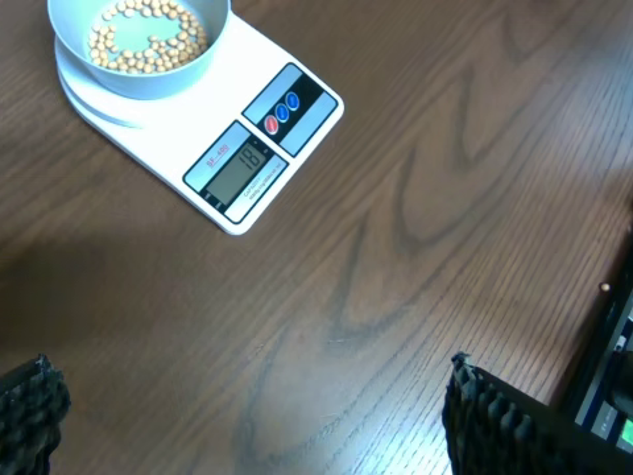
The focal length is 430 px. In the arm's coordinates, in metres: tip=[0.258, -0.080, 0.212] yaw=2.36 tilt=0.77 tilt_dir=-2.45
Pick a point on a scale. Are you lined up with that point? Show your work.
Scale: pixel (224, 137)
Spot straight below the gripper: (227, 379)
Gap right in the image ≈ -0.009 m
Gap up in the image ≈ 0.179 m
Image right, in the arm's axes = (cos(yaw), sin(yaw)) = (cos(2.36), sin(2.36)) = (-0.710, 0.704)
Image up, in the arm's axes = (-sin(yaw), cos(yaw)) = (-0.704, -0.710)
Move = gap right · image right + gap up · image up = -0.009 · (-0.710, 0.704) + 0.179 · (-0.704, -0.710) = (-0.120, -0.133) m
Goal = tip + move = (0.258, -0.080) + (-0.120, -0.133) = (0.138, -0.213) m
Distance to move = √((-0.120)² + (-0.133)²) = 0.179 m
Lined up (within 0.02 m)? 0.179 ≥ 0.02, so no
